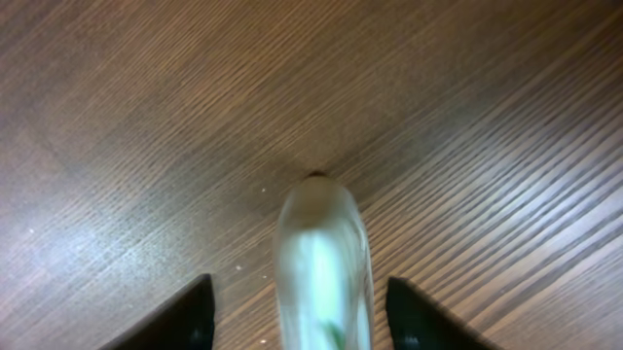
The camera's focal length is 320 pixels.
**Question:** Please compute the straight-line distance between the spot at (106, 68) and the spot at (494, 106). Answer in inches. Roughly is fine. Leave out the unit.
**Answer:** 11

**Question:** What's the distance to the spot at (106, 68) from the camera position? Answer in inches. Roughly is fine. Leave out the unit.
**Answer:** 9

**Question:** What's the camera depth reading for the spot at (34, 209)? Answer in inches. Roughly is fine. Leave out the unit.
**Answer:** 10

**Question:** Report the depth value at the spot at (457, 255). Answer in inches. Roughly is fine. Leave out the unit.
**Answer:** 10

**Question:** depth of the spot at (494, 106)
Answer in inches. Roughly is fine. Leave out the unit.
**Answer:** 9

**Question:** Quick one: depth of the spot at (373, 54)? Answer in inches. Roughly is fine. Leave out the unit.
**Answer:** 9

